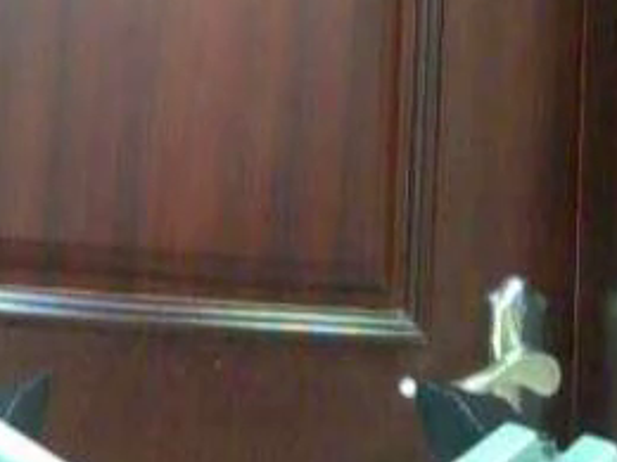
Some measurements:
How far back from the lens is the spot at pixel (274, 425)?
63.8 cm
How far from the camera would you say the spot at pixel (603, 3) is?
64.7 cm
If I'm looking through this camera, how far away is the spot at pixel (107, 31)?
62.2 cm
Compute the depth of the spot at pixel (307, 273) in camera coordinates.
65.1 cm
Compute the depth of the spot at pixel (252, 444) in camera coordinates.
63.6 cm
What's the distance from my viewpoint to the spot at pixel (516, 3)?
66.8 cm
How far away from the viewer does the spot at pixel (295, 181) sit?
64.8 cm
